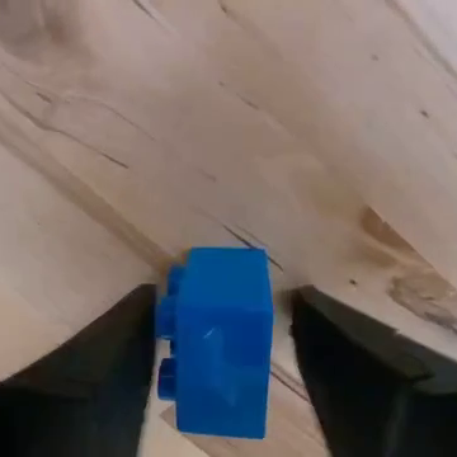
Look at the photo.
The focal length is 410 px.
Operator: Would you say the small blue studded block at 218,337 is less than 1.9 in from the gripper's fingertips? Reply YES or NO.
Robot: YES
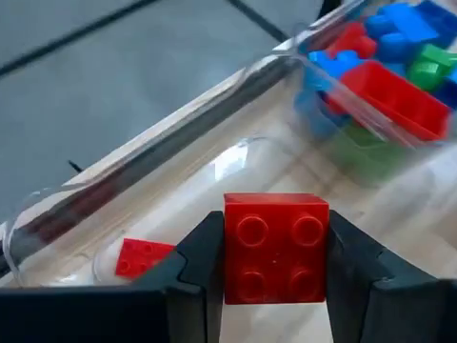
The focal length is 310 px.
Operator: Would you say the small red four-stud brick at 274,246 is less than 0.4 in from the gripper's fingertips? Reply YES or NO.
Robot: NO
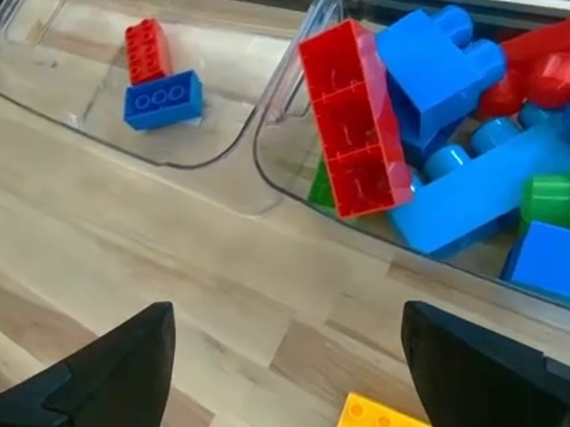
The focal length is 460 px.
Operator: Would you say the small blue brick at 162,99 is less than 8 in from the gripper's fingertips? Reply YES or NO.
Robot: NO
